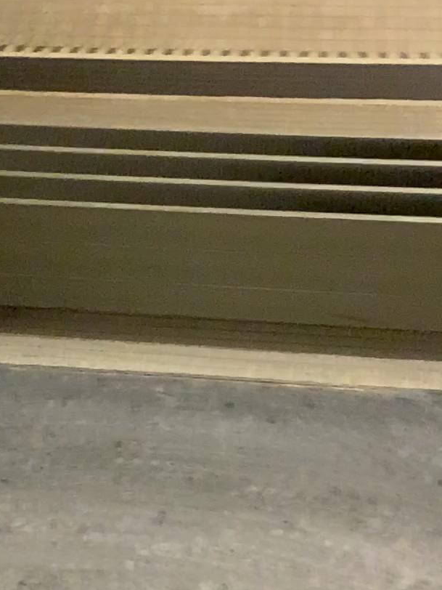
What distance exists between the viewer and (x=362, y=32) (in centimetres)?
253

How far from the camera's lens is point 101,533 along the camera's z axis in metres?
1.57

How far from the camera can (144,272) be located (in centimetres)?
170

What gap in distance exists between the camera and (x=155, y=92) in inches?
91.0

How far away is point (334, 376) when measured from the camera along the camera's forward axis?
178 centimetres

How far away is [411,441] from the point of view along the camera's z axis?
1.69 m

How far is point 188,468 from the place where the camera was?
5.41ft

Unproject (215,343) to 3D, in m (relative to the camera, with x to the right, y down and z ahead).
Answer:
(-0.01, 0.08, 1.84)

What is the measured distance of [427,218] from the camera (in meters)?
1.63

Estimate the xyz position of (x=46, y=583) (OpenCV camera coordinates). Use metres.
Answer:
(-0.23, 0.38, 1.51)

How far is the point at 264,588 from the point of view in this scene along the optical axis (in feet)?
4.96

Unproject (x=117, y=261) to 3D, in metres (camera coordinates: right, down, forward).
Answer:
(-0.15, -0.05, 1.69)
